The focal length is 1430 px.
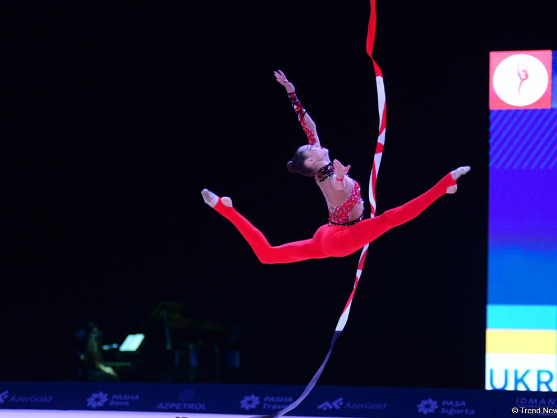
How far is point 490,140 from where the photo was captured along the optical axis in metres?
12.2

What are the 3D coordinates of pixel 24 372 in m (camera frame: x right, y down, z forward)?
(-2.50, 1.61, 14.10)

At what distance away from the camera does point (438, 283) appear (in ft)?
41.2

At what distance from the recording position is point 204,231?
13603 millimetres

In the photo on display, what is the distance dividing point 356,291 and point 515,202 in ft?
5.53

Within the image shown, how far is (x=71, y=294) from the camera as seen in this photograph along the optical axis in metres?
14.0

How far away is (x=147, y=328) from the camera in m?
13.4

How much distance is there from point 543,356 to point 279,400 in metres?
2.43

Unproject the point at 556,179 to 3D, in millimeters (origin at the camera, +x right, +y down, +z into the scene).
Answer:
(2331, -250, 11996)

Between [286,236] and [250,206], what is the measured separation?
47 centimetres

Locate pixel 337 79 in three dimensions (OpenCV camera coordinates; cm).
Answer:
(54, -119, 1310)

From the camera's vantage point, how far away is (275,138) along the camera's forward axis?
13.4 metres

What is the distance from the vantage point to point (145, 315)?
13.7m

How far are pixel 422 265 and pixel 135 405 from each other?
2963mm

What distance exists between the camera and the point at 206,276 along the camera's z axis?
44.4 ft

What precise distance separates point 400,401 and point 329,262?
4.93 ft

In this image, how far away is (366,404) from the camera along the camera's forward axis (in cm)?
1251

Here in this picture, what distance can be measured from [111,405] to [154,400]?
41 cm
